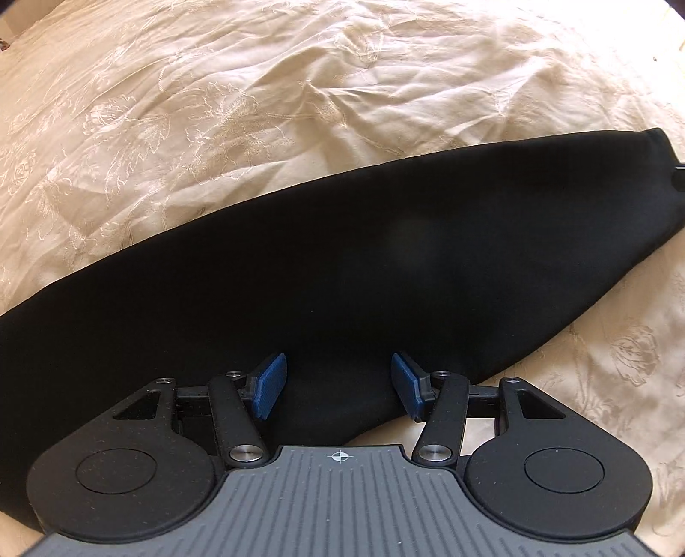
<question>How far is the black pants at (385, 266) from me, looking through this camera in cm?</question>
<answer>14.1 centimeters</answer>
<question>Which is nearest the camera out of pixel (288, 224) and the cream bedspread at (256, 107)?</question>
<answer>pixel (288, 224)</answer>
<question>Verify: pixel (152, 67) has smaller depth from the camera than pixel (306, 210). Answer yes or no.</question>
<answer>no</answer>
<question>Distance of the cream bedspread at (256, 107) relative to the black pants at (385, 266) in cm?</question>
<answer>13.7 centimeters</answer>
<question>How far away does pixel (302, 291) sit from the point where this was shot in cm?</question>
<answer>13.8 centimeters</answer>
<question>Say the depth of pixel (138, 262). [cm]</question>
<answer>14.0 centimeters</answer>
